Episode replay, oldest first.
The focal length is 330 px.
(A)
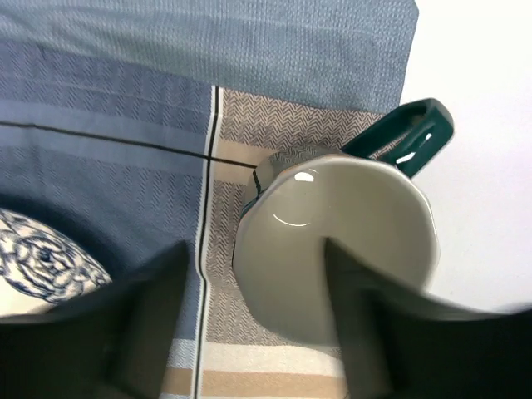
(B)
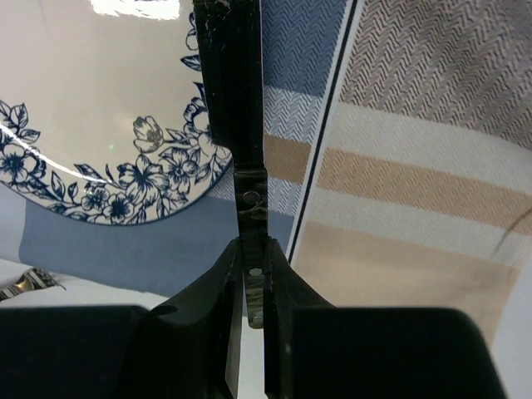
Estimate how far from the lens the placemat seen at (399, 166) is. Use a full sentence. Looking through the camera, the placemat seen at (399, 166) is about 19.3 centimeters away.
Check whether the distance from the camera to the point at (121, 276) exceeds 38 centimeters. No
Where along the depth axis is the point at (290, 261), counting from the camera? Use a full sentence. In camera coordinates, the point at (290, 261) has a depth of 23.8 centimeters.
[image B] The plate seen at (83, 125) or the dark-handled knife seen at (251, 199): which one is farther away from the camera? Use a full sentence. Of the plate seen at (83, 125) and the dark-handled knife seen at (251, 199), the one sitting further away is the plate.
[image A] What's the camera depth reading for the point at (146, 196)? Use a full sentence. Looking through the camera, the point at (146, 196) is about 22.6 centimeters away.
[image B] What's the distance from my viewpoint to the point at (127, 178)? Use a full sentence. Along the camera's viewing axis, the point at (127, 178) is 22.4 centimeters out.
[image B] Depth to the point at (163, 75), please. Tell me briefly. The point at (163, 75) is at a depth of 18.8 centimeters.
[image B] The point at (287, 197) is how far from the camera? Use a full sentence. In camera coordinates, the point at (287, 197) has a depth of 21.5 centimeters.
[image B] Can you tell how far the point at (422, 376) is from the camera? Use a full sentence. The distance between the lens and the point at (422, 376) is 3.0 centimeters.
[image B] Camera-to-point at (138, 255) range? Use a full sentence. The point at (138, 255) appears at a camera distance of 25.3 centimeters.
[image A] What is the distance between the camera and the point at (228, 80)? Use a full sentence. From the lens, the point at (228, 80) is about 21.1 centimeters away.
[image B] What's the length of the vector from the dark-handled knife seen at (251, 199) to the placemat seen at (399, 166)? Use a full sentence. The distance of the dark-handled knife seen at (251, 199) from the placemat seen at (399, 166) is about 11.2 centimeters.
